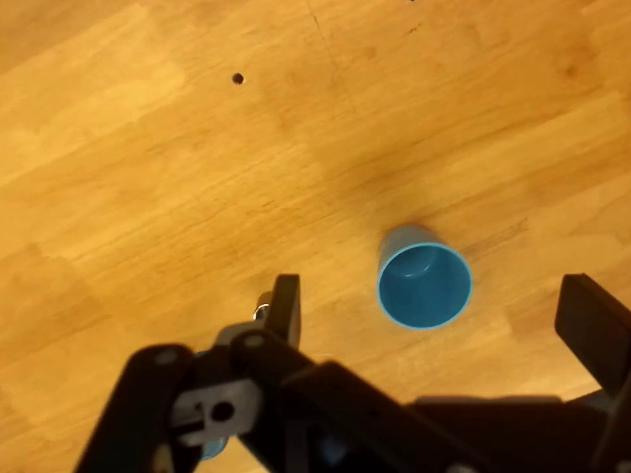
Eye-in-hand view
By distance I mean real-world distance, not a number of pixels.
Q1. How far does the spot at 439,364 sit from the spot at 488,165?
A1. 21.2 cm

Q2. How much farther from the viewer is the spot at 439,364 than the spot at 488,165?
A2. 7.0 cm

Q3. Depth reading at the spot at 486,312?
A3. 47.5 cm

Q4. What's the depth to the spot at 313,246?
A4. 46.2 cm

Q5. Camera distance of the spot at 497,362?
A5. 49.4 cm

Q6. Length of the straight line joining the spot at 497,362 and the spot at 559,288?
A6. 10.0 cm

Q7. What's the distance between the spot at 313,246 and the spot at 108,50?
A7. 24.2 cm

